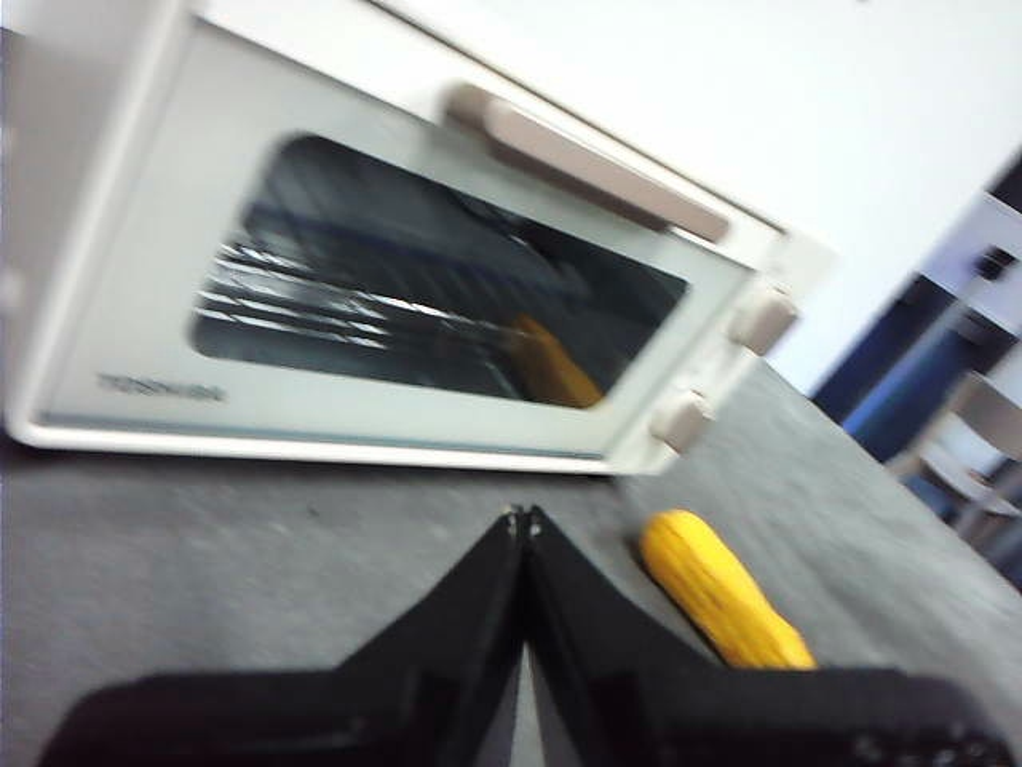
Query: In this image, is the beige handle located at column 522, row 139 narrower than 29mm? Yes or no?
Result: yes
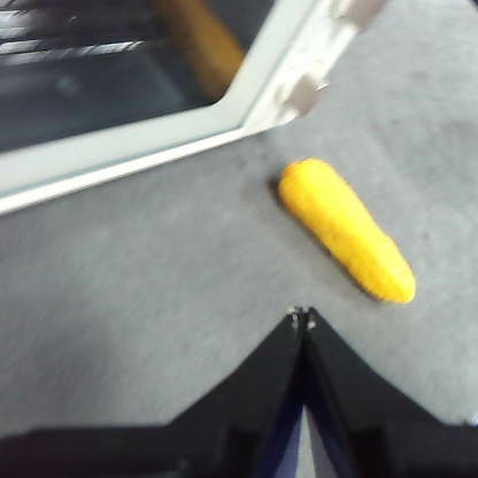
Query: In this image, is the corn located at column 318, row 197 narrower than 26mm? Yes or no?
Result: no
